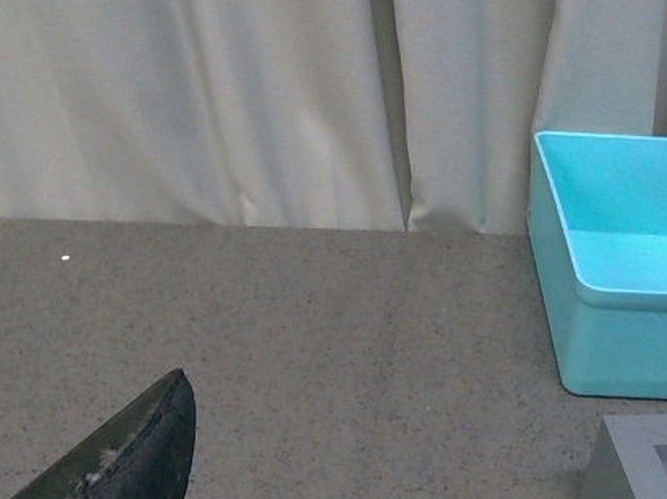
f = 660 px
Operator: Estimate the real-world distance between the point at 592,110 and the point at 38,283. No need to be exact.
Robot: 51cm
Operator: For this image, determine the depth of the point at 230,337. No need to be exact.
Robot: 52cm
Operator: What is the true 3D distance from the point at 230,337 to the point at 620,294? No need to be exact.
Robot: 29cm
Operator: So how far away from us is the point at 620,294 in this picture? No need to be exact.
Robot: 39cm
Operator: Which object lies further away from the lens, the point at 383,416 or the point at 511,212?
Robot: the point at 511,212
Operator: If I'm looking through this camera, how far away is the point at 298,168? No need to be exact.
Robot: 63cm
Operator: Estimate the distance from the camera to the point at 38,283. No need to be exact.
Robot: 59cm
